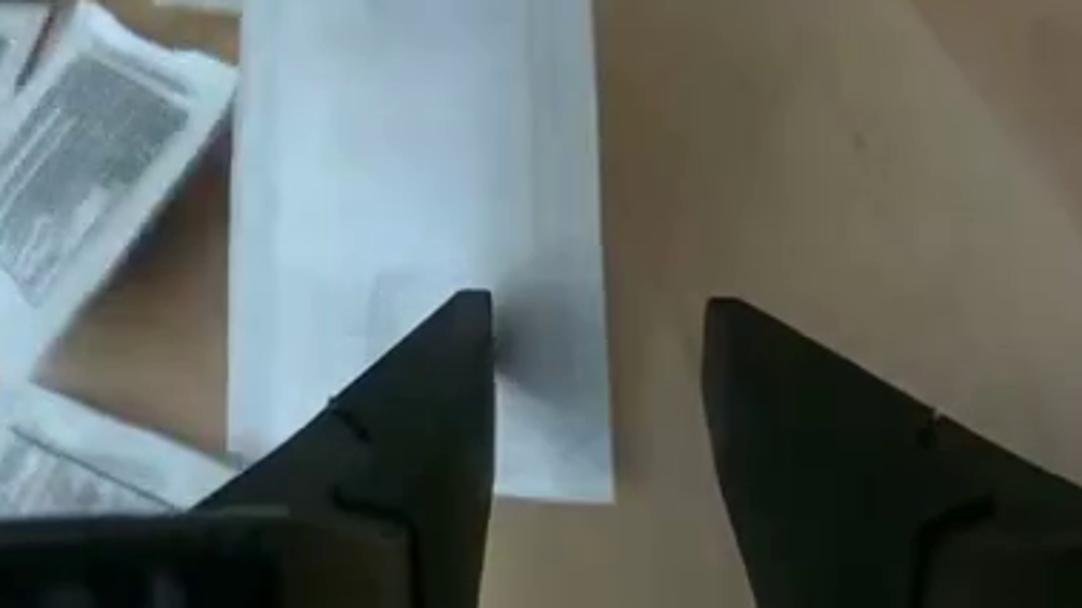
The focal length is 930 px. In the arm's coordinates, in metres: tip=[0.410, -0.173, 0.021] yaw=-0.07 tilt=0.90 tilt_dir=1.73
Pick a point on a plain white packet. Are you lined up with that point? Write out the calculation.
Plain white packet: at (418, 141)
Where the gripper would land if lowered vertically: (613, 339)
Error right in the image ≈ -0.024 m
Error up in the image ≈ 0.027 m
Image right, in the arm's axes = (cos(yaw), sin(yaw)) = (cos(-0.07), sin(-0.07)) = (0.998, -0.070)
Image up, in the arm's axes = (-sin(yaw), cos(yaw)) = (0.070, 0.998)
Move = error right * image right + error up * image up = -0.024 * (0.998, -0.070) + 0.027 * (0.070, 0.998) = (-0.022, 0.029) m
New position = tip + move = (0.410, -0.173) + (-0.022, 0.029) = (0.388, -0.144) m
Distance to move = sqrt((-0.022)^2 + 0.029^2) = 0.036 m
Lined up (within 0.02 m)? 0.036 >= 0.02, so no
